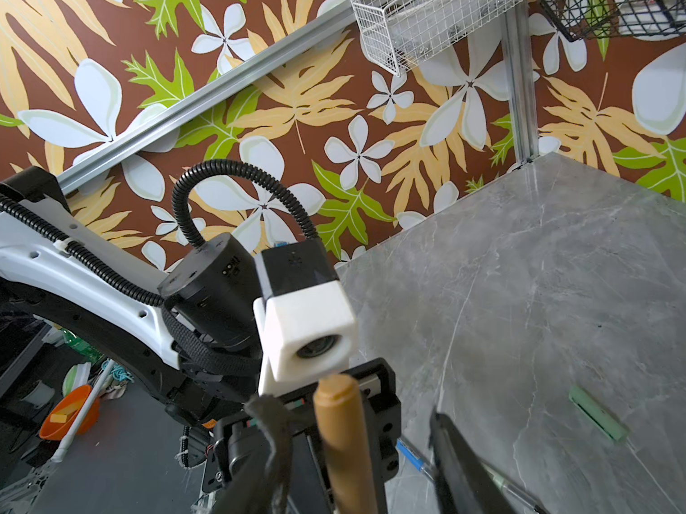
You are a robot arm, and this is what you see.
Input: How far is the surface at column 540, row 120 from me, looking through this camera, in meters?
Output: about 0.65m
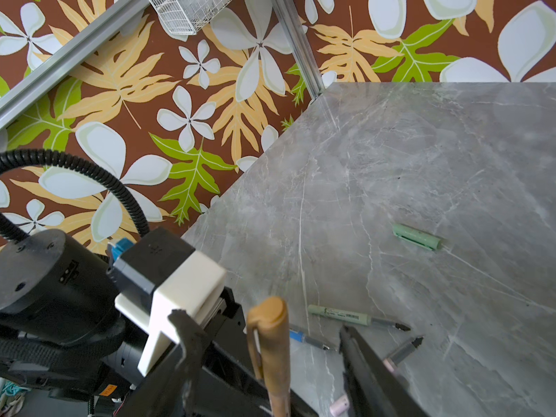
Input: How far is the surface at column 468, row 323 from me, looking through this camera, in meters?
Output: about 0.25m
